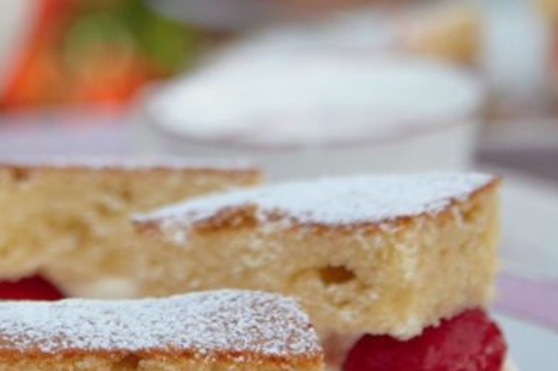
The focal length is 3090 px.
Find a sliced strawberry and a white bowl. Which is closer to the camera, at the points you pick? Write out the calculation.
Sliced strawberry: pixel (435, 361), depth ≈ 62.0 cm
White bowl: pixel (318, 113), depth ≈ 89.2 cm
Comparison: 62.0 < 89.2
Answer: sliced strawberry
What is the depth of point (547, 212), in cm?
84.0
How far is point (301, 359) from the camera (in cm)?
56.5
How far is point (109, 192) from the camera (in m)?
0.69
